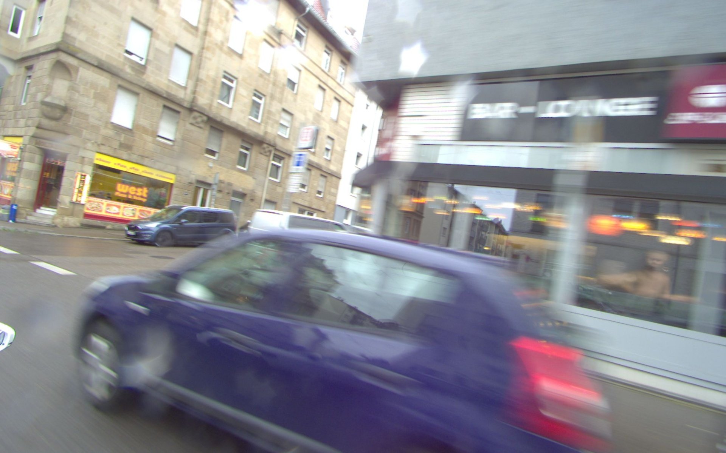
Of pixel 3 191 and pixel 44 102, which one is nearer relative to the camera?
pixel 44 102

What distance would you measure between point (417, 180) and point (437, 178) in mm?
451

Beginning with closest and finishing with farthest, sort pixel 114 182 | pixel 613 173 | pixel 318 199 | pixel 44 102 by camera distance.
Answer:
pixel 613 173 < pixel 44 102 < pixel 114 182 < pixel 318 199

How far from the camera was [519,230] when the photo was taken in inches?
1067

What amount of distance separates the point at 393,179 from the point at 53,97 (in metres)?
17.1

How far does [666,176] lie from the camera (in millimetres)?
4731

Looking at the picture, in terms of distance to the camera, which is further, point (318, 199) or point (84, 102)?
point (318, 199)

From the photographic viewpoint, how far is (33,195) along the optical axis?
1620 centimetres

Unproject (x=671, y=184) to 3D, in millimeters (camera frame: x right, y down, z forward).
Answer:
(3893, -641, 4729)

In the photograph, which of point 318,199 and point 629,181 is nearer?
point 629,181

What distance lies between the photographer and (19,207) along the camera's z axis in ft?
52.2

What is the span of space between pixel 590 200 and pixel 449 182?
2119mm

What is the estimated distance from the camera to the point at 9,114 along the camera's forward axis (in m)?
17.7

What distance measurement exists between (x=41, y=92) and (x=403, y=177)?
17824 mm

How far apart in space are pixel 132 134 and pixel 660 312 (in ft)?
69.1

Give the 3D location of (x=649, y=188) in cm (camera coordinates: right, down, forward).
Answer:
(367, -60, 481)

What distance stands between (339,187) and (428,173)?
27.5 m

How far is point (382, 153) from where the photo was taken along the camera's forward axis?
26.9ft

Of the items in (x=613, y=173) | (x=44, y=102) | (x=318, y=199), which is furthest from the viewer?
(x=318, y=199)

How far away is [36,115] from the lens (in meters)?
15.8

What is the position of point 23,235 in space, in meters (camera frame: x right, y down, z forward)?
(-11.89, -0.04, 12.99)

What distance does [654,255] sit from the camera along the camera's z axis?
7538mm

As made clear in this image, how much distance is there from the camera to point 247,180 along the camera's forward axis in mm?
24651
